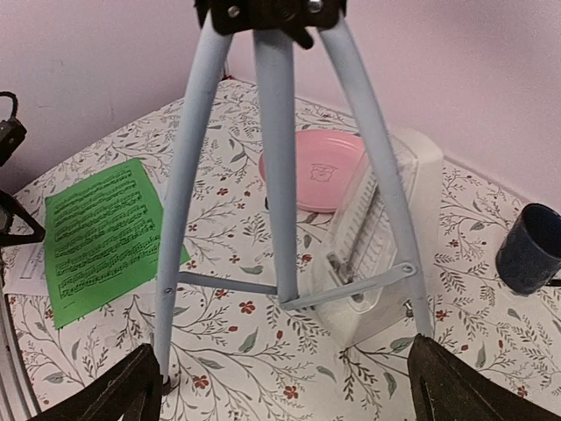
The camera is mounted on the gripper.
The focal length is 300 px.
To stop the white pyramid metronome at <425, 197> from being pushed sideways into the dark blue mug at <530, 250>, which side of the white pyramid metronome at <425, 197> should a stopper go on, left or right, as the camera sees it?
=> Right
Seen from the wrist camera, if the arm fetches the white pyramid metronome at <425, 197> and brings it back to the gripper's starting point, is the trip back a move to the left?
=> Yes
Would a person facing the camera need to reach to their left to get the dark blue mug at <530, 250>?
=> Yes
